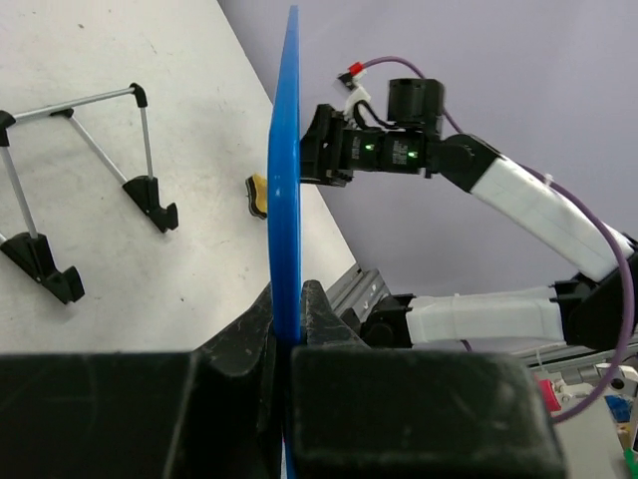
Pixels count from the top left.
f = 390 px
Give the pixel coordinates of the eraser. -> (257, 195)
